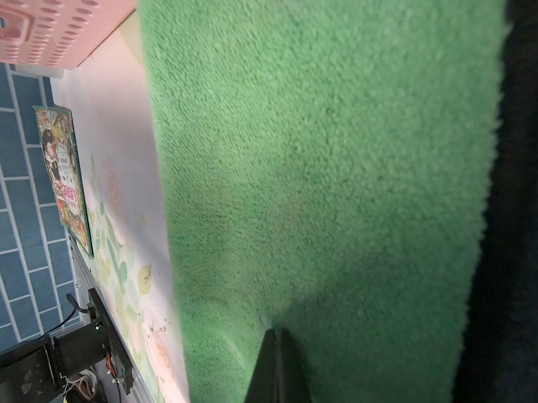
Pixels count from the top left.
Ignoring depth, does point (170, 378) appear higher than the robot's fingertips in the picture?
no
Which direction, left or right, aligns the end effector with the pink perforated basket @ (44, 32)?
left
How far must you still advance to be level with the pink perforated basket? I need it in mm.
142
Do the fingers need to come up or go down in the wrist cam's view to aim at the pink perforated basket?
up
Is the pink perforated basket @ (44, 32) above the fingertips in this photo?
yes
